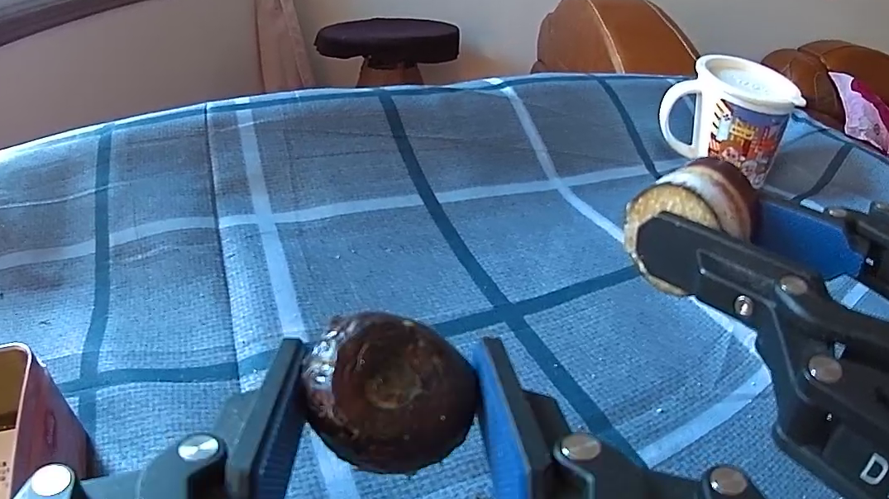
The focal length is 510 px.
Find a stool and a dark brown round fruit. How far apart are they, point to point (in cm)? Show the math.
Stool: pixel (389, 46), depth ≈ 189.2 cm
Dark brown round fruit: pixel (389, 389), depth ≈ 10.0 cm
Difference across the image ≈ 72.7 cm
Depth difference = 189.2 − 10.0 = 179.2 cm
Distance = √(difference across the image² + depth difference²) = √(72.7² + 179.2²) = 193.4 cm
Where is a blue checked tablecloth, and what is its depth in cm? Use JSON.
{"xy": [255, 237], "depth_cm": 28.1}
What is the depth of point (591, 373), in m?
0.206
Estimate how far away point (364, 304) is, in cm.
24.7
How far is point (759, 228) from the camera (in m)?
0.120
